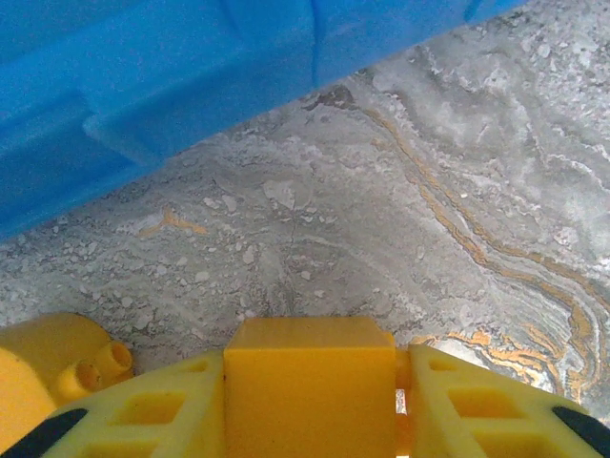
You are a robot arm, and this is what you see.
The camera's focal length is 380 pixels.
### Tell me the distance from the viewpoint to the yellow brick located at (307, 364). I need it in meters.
Depth: 0.083 meters.

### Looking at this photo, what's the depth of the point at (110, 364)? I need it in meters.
That's 0.100 meters.

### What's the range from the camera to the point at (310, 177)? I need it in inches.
Somewhere near 4.5 inches.

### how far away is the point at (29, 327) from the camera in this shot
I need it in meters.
Somewhere near 0.096 meters.

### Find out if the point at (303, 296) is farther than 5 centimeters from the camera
Yes.

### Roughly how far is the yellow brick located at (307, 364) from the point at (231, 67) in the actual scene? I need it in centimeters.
I'd say 6.2 centimeters.

